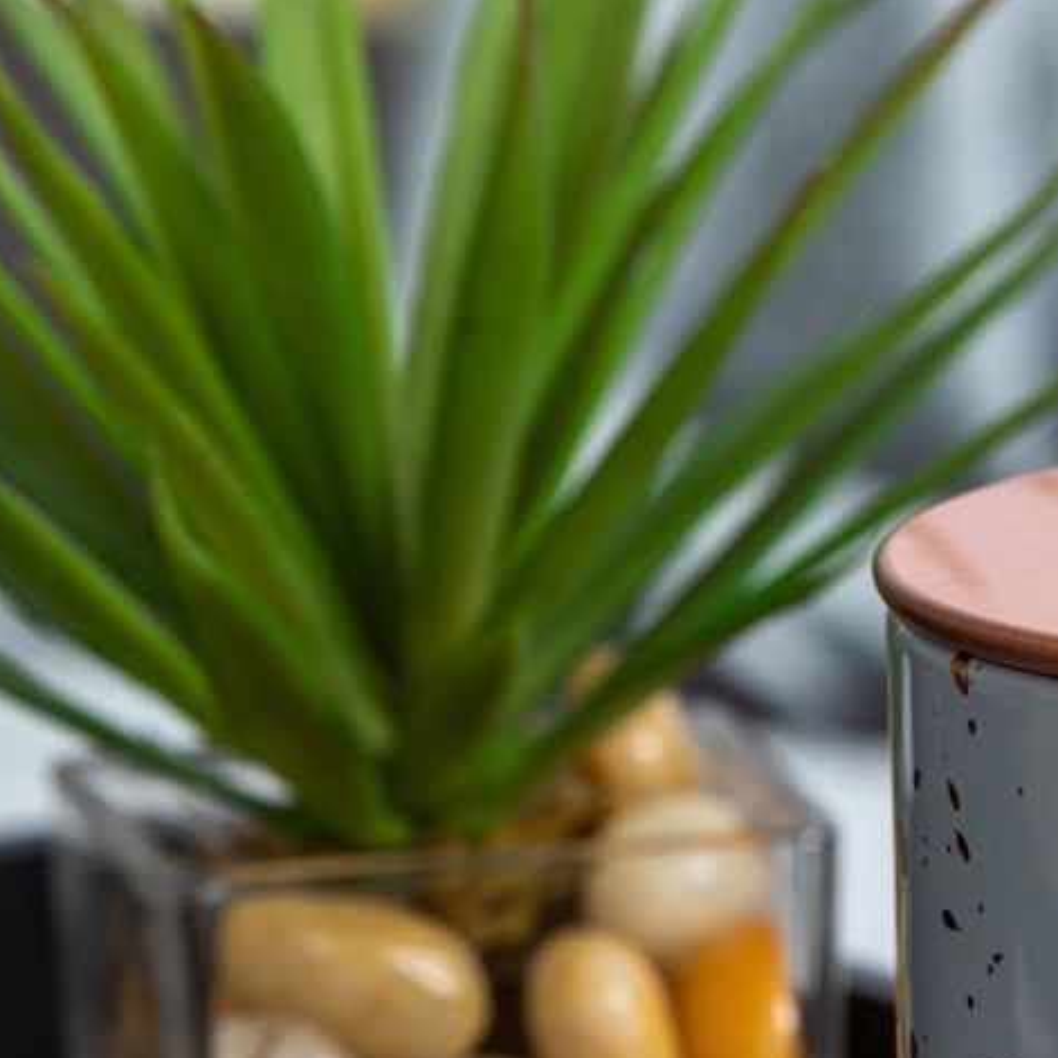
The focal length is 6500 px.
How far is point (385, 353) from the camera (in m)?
0.62
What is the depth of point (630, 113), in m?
0.64
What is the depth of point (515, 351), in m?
0.61
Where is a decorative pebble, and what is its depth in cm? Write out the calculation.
Location: (358, 976)
Edge pixels: (219, 931), (484, 1018)
Size in pixels = √((484 − 219)² + (1018 − 931)²) = 279 px
True size ≈ 2.6 cm
Depth = focal length × true size / size in pixels = 6500 × 2.6 / 279 = 60.6 cm
